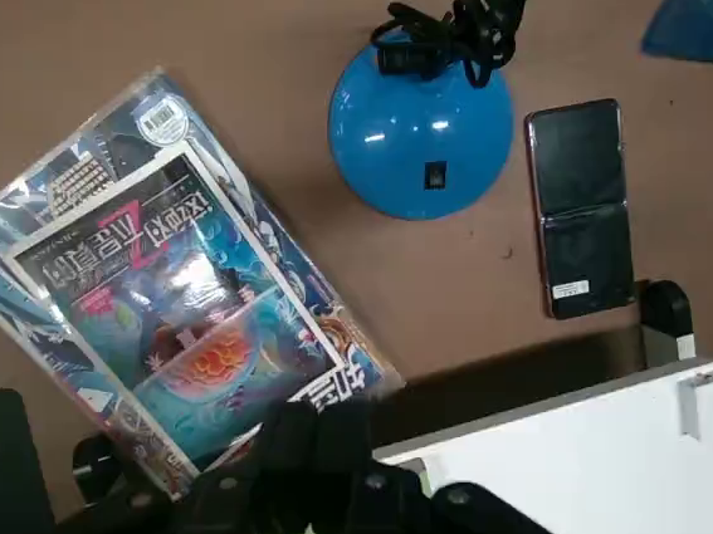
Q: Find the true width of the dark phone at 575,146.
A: 75 mm
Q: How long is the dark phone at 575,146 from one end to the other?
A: 165 mm
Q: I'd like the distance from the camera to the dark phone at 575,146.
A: 378 mm
